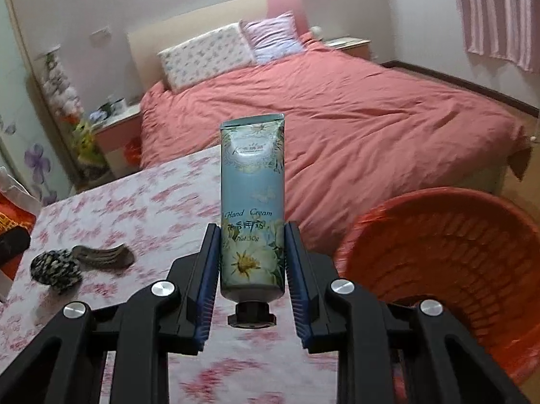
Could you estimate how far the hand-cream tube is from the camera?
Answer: 13.0 cm
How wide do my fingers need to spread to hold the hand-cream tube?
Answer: 2.4 cm
